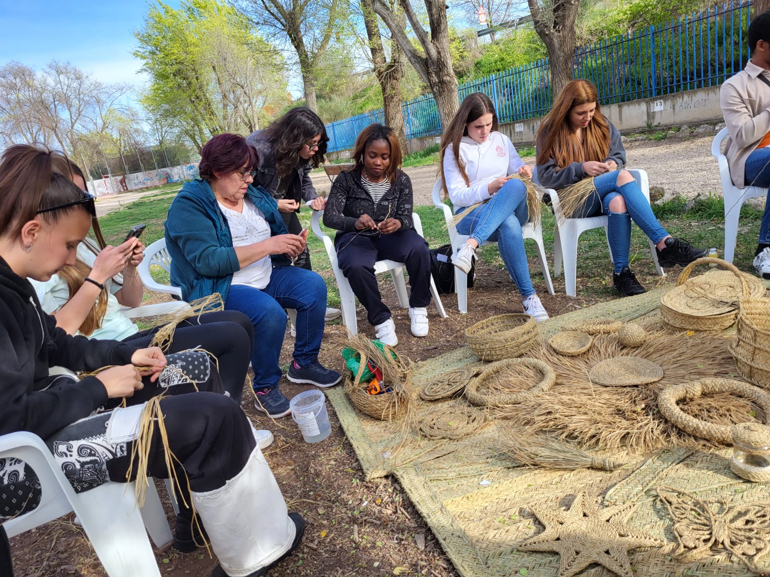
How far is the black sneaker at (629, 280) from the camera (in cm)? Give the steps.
Edges: (624, 267), (642, 293)
Real span across the line of sight ≈ 21.3 cm
Span in pixels = √((642 - 624)² + (293 - 267)²) = 32 px
Focal length ≈ 510 px
Depth = focal length · real span / span in pixels = 510 · 21.3 / 32 = 339.5 cm
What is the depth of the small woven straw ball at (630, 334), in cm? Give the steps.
Edges: (617, 334), (647, 334)
Real span across the line of sight ≈ 14.9 cm
Span in pixels = 647 - 617 = 30 px
Depth = focal length · real span / span in pixels = 510 · 14.9 / 30 = 253.3 cm
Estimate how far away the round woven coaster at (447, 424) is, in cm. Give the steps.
Edges: (417, 424), (483, 419)
Real span across the line of sight ≈ 28.9 cm
Span in pixels = √((483 - 417)² + (424 - 419)²) = 66 px
Depth = focal length · real span / span in pixels = 510 · 28.9 / 66 = 223.3 cm
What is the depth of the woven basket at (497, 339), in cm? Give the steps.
Edges: (467, 342), (538, 328)
Real span across the line of sight ≈ 38.3 cm
Span in pixels = √((538 - 467)² + (342 - 328)²) = 72 px
Depth = focal length · real span / span in pixels = 510 · 38.3 / 72 = 271.3 cm
